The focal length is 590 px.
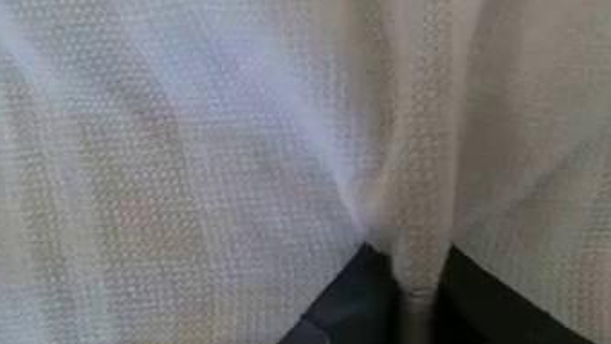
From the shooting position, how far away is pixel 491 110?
9.9cm

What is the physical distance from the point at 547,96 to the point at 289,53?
0.146ft

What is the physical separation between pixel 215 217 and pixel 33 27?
4.4 cm

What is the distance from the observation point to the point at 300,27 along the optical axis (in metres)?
0.097

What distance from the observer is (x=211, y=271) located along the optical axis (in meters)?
0.106

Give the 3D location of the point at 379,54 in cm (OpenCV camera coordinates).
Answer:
(1.2, -2.0, 9.8)

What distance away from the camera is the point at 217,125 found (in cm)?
10.4

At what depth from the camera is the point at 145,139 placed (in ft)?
0.346

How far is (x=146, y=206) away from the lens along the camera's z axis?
0.106 metres

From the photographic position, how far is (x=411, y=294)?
9.6 centimetres

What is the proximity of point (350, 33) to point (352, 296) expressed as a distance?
0.043 metres

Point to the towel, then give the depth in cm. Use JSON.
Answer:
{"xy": [404, 220], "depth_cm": 9.6}

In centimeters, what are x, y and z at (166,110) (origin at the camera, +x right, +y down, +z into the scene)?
(-2.4, -1.1, 10.4)

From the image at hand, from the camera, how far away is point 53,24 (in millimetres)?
101
